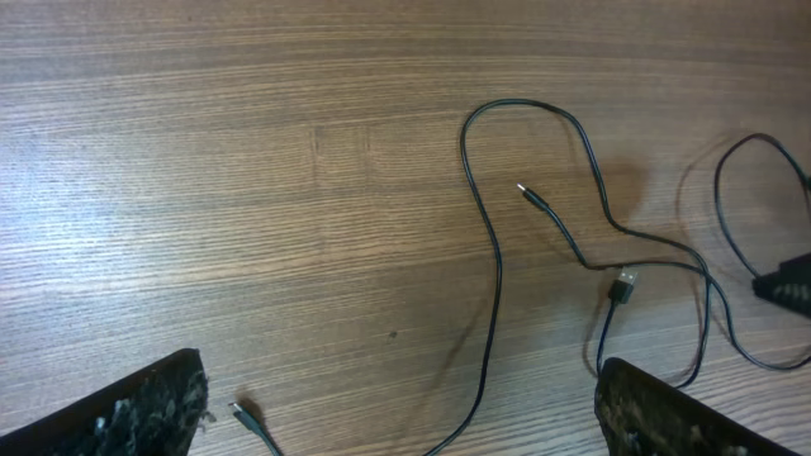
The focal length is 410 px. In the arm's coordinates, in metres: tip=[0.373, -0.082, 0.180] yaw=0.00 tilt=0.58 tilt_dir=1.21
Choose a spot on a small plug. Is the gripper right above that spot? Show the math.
Small plug: pixel (621, 290)
Spot straight below the gripper: (340, 299)
Offset right in the image ≈ 0.225 m
Offset up in the image ≈ 0.004 m
Image right, in the arm's axes = (cos(yaw), sin(yaw)) = (cos(0.00), sin(0.00)) = (1.000, 0.000)
Image up, in the arm's axes = (-sin(yaw), cos(yaw)) = (0.000, 1.000)
Move = offset right × image right + offset up × image up = 0.225 × (1.000, 0.000) + 0.004 × (0.000, 1.000) = (0.225, 0.004) m
Target = tip + move = (0.373, -0.082) + (0.225, 0.004) = (0.598, -0.078) m
Length of the move = √(0.225² + 0.004²) = 0.225 m
Lined up (within 0.02 m)? 0.225 ≥ 0.02, so no
